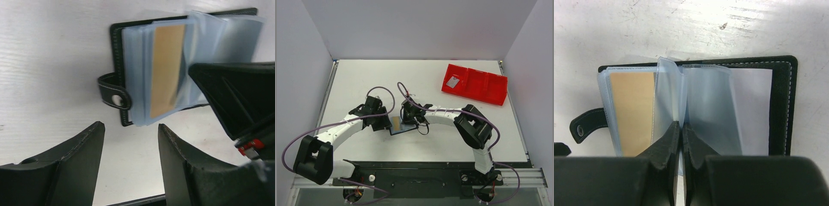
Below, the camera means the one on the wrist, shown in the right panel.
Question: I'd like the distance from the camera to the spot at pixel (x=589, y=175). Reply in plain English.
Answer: The photo places the spot at pixel (x=589, y=175) at a depth of 31 mm.

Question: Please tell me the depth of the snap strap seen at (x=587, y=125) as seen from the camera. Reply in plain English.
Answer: In camera coordinates, the snap strap seen at (x=587, y=125) has a depth of 165 mm.

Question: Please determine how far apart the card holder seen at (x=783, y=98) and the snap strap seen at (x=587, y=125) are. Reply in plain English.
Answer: The vector from the card holder seen at (x=783, y=98) to the snap strap seen at (x=587, y=125) has a length of 161 mm.

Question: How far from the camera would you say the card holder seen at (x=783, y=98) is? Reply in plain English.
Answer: From the lens, the card holder seen at (x=783, y=98) is about 121 mm away.

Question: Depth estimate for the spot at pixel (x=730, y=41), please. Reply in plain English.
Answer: Along the camera's viewing axis, the spot at pixel (x=730, y=41) is 122 mm out.

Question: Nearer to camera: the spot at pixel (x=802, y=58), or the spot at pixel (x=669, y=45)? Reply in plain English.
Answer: Of the spot at pixel (x=802, y=58) and the spot at pixel (x=669, y=45), the one in front from the camera's view is the spot at pixel (x=802, y=58).

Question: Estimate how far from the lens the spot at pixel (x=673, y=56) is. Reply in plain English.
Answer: Seen from the camera, the spot at pixel (x=673, y=56) lies at a depth of 140 mm.

